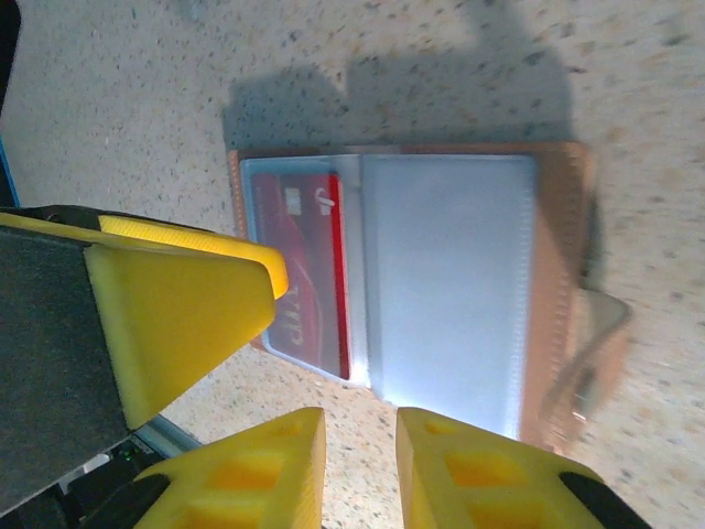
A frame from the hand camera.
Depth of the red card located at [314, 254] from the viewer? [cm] 17.6
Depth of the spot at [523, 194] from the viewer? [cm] 11.9
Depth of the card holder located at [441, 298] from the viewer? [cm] 14.3
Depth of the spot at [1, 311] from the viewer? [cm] 7.4
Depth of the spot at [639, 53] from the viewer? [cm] 10.2
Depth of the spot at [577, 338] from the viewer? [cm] 12.7
